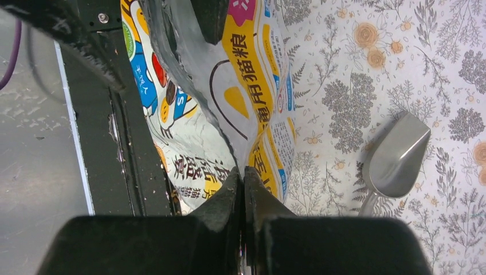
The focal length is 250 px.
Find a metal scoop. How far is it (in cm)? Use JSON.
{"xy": [392, 164], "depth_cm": 39.8}
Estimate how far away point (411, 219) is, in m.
0.423
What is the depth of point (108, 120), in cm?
38.2
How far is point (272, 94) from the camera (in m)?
0.182
